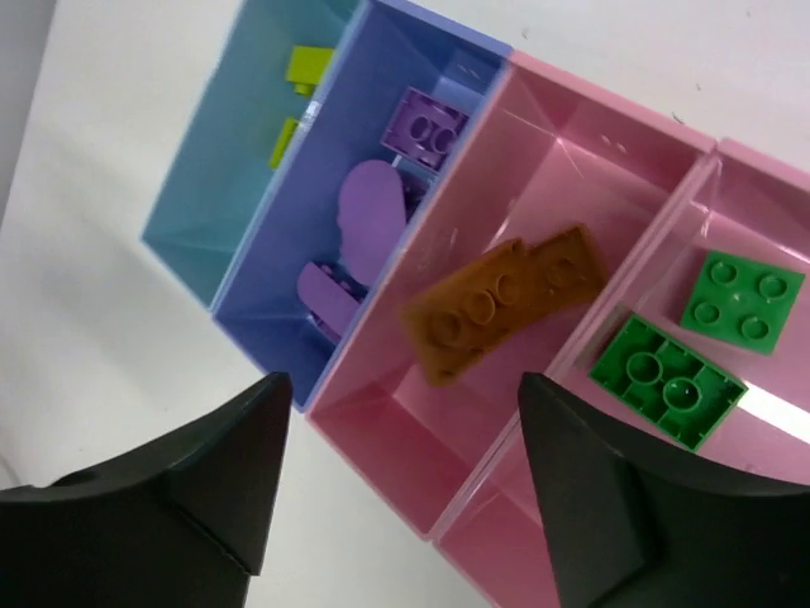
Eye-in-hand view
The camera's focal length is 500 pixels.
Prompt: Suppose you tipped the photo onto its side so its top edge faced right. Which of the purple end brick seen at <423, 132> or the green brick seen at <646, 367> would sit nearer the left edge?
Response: the green brick

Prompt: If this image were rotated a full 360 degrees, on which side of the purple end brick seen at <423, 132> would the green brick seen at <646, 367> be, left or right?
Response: right

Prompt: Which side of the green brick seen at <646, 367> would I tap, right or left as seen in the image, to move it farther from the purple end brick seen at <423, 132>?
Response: left

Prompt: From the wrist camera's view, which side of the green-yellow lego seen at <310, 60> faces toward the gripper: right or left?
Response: right

